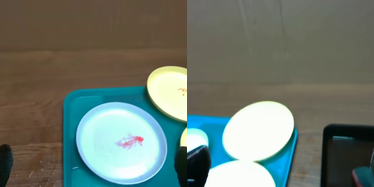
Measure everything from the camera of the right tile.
The distance from the fingertips to the plates located at (258, 130) is 0.369 m.
